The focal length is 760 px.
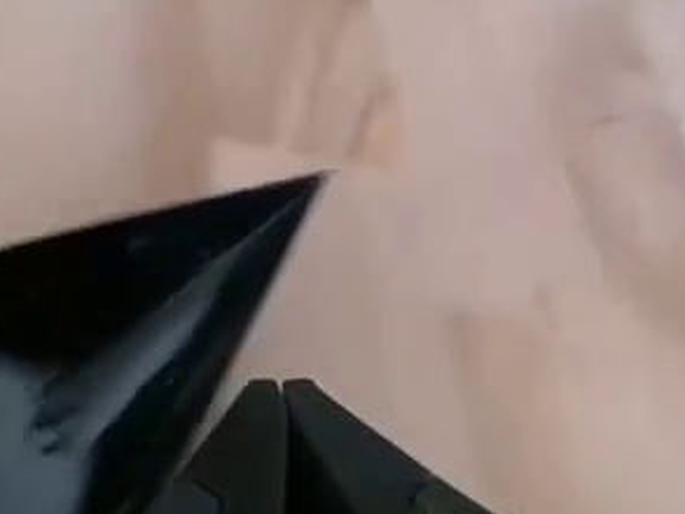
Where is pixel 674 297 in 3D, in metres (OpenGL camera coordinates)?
(0.076, -0.010, -0.191)

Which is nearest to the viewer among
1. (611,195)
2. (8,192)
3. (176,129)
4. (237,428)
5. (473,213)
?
(237,428)

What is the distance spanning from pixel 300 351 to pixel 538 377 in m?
0.052

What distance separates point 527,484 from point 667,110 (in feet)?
0.445

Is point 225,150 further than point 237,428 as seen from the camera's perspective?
Yes

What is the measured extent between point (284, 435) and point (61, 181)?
75 mm

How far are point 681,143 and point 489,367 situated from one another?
0.364 feet

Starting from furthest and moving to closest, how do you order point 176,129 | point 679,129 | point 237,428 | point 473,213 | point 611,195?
point 679,129 > point 611,195 > point 473,213 > point 176,129 > point 237,428

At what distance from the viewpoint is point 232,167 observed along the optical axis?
15.3cm

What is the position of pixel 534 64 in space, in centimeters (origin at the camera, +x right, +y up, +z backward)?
(5.0, 5.2, -21.9)

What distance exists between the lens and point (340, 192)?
162 mm

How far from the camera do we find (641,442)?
0.533 ft

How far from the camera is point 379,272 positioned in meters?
0.156

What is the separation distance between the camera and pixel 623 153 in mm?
214

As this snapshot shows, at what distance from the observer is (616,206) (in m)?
0.200

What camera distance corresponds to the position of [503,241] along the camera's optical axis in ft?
0.578

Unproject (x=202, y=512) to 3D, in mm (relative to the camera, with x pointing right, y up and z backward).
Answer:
(-12, -22, -64)

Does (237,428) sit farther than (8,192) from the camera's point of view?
No

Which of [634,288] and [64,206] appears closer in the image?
[64,206]

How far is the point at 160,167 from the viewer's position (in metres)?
0.145

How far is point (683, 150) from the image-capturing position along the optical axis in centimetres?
22.8

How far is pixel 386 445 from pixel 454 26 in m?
0.156

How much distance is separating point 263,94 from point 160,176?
0.036 metres
